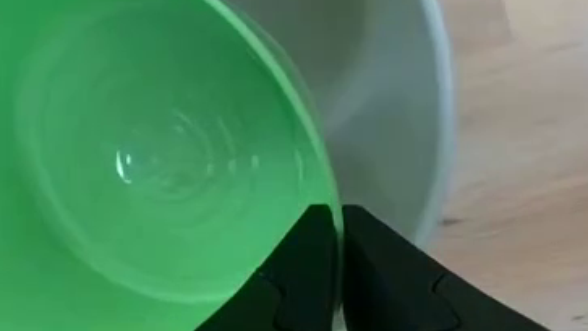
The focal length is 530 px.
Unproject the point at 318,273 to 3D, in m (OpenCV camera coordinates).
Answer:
(0.003, 0.015, 0.076)

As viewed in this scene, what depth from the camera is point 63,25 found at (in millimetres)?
135

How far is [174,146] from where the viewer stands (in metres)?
0.15

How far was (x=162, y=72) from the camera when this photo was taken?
14.1 cm

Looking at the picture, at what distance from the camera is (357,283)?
8.9cm

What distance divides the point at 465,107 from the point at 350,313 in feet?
0.36

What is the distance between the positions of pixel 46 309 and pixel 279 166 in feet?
0.25

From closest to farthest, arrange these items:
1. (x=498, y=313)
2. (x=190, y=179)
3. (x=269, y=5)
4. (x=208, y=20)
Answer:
(x=498, y=313) → (x=208, y=20) → (x=190, y=179) → (x=269, y=5)

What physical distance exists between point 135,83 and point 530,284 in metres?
0.15

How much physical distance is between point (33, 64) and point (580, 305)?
19.3 centimetres

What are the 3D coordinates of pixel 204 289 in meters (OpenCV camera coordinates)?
(-0.025, 0.035, 0.153)

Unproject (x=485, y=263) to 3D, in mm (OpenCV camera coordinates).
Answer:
(69, 35, 192)

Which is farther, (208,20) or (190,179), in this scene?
(190,179)

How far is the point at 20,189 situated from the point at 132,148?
0.04 meters

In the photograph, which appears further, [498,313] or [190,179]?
[190,179]

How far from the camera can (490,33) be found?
0.565ft

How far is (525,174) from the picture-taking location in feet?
0.59

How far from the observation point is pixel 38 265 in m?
0.15

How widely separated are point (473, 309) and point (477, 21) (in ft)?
0.43

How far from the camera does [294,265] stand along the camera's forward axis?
0.08 m

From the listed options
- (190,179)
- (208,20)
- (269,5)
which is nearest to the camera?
(208,20)

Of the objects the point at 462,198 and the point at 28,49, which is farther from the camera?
the point at 462,198

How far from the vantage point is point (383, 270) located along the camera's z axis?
7.8 cm
